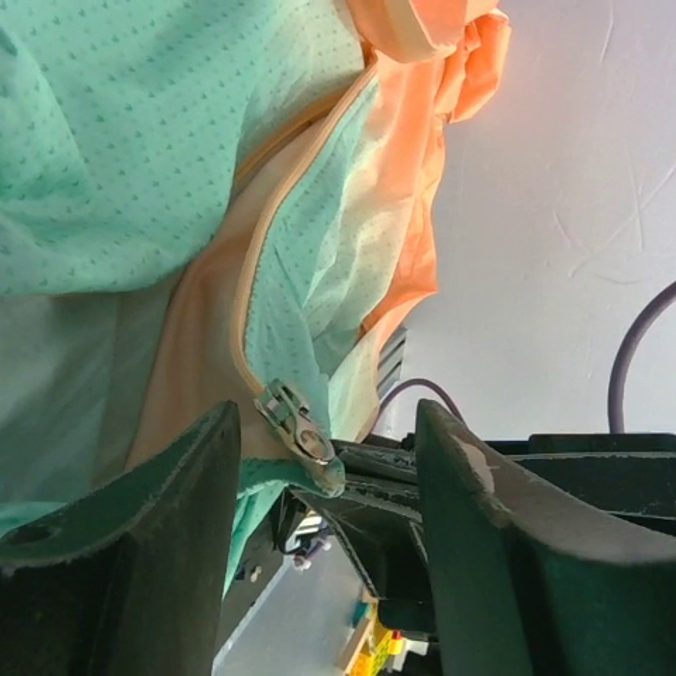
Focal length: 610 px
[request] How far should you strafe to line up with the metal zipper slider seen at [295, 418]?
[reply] Left 0.7cm
